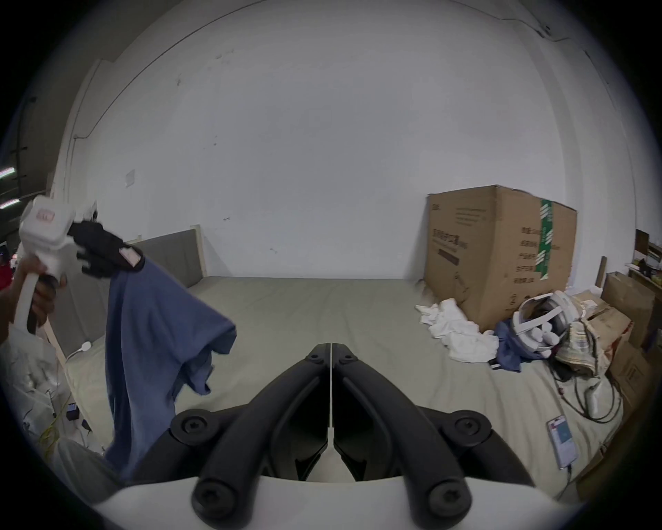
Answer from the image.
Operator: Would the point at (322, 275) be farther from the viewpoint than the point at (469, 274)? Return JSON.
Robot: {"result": true}
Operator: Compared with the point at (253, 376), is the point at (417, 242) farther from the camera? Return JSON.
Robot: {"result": true}
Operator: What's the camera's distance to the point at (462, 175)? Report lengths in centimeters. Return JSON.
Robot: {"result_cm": 91.6}
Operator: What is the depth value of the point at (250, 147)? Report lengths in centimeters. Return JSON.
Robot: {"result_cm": 102.6}
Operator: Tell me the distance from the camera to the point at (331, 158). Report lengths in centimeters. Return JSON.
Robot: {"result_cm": 100.0}
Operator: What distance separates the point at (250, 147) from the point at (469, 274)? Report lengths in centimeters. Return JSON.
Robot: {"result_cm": 133.5}
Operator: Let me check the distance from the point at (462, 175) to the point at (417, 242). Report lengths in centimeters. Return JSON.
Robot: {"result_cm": 51.6}
